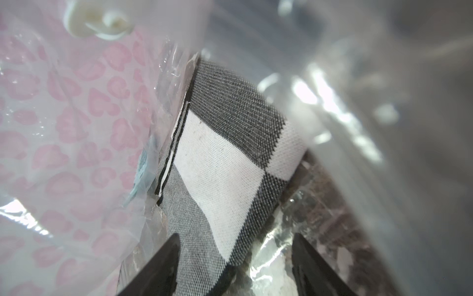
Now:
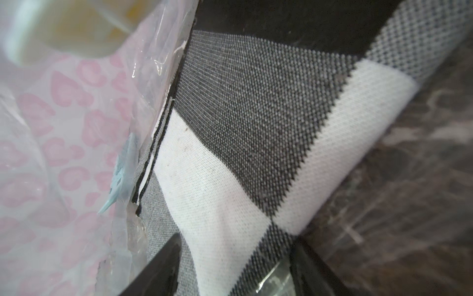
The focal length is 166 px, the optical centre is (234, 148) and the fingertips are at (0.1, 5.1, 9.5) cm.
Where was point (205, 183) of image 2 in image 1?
[216, 161]
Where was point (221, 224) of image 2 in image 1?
[230, 187]
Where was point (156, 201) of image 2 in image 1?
[176, 187]
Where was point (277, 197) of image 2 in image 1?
[268, 153]
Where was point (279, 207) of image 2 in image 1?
[270, 159]
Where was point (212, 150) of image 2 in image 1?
[221, 134]
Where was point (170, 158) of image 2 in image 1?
[188, 149]
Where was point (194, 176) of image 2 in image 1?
[207, 157]
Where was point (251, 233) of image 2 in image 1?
[252, 184]
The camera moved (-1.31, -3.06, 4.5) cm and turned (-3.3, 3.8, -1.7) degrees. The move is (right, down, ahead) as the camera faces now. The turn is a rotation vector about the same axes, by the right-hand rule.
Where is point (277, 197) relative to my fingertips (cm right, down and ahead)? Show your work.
Same point in image 1: (268, 153)
Lens distortion: small
With the camera's turn undone = (268, 153) rotated by (3.3, -3.8, 1.7) degrees = (257, 144)
Shift in y = 144 - 197 = -53 px
Pixels from centre = 144 - 148 = -4 px
Depth = (focal length · move down - pixels from centre · move ahead) / shift = (166 · (-3.06) - (-4) · 4.5) / (-53) = (-507.96 - (-18)) / (-53) = -489.96 / (-53) = 9.2 cm
Right of the camera = (x - centre x) · depth / focal length = (277 - 234) · 9.2 / 166 = 2.4 cm
Down from the camera = (y - centre y) · depth / focal length = (197 - 148) · 9.2 / 166 = 2.7 cm
Offset = (right, down, depth) - fingertips = (2.4, 2.7, 9.2) - (0.1, 5.1, 9.5) = (2.3, -2.4, -0.3) cm
Between the fingers? no
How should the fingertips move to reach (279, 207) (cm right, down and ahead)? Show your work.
Same point in image 1: (270, 159)
Lens distortion: small
With the camera's turn undone = (270, 159) rotated by (3.3, -3.8, 1.7) degrees = (258, 150)
Shift in y = 150 - 207 = -57 px
Pixels from centre = 150 - 148 = 2 px
Depth = (focal length · move down - pixels from centre · move ahead) / shift = (166 · (-3.06) - 2 · 4.5) / (-57) = (-507.96 - 9) / (-57) = -516.96 / (-57) = 9.1 cm
Right of the camera ≈ 2.5 cm
Down from the camera ≈ 3.0 cm
Offset = (right, down, depth) - fingertips = (2.5, 3.0, 9.1) - (0.1, 5.1, 9.5) = (2.4, -2.1, -0.4) cm
Between the fingers? no
